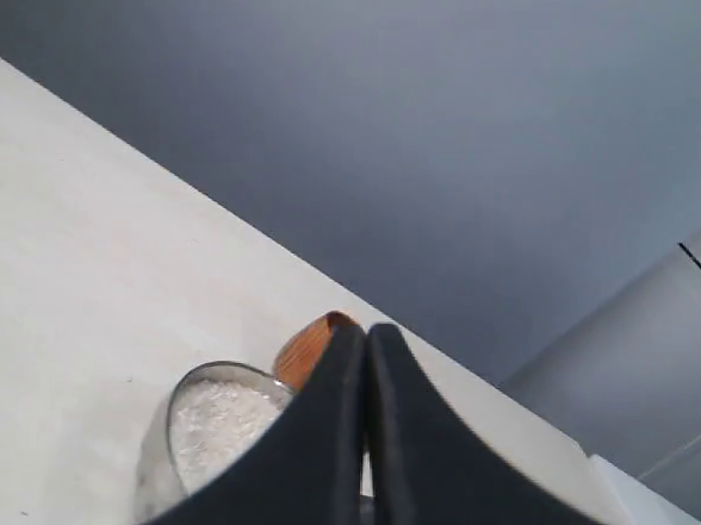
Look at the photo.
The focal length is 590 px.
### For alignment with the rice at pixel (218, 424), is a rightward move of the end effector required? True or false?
False.

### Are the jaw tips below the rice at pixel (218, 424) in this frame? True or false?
False.

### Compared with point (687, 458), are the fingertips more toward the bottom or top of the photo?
Top.

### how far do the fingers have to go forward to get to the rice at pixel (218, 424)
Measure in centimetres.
19.6

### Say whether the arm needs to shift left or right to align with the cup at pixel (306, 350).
left

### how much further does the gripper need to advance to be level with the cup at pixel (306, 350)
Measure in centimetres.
32.0

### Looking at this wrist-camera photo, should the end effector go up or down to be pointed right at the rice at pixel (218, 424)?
down

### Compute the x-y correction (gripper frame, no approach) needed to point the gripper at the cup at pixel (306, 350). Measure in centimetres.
4.5 to the left; 20.9 down

